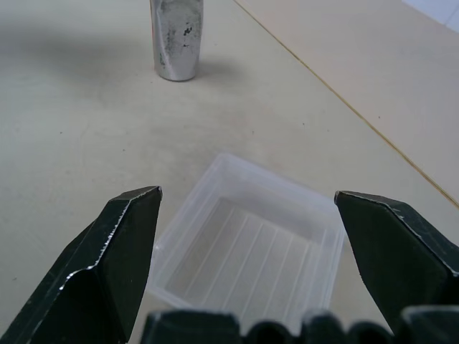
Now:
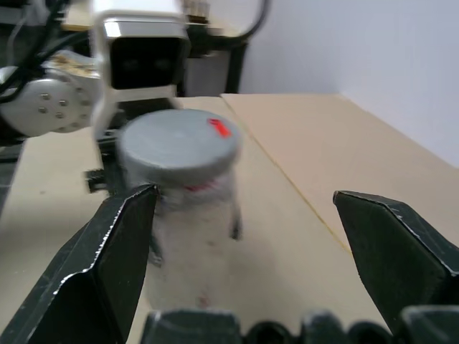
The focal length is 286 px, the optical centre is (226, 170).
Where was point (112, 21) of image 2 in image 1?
out of view
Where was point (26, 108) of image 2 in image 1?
out of view
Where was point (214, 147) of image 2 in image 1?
moved
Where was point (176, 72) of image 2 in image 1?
moved
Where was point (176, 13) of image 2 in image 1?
out of view
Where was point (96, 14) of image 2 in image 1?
out of view
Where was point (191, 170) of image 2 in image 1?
moved
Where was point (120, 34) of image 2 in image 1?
out of view
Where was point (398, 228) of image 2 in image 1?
on the gripper
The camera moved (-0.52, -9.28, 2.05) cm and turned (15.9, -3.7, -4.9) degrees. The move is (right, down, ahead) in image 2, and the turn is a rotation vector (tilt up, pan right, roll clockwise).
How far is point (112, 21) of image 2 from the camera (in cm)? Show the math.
Same point in image 1: out of view, so can't triangulate
Estimated depth: about 13.5 cm
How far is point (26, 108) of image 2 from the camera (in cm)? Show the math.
Same point in image 1: out of view, so can't triangulate
Estimated depth: about 21.7 cm
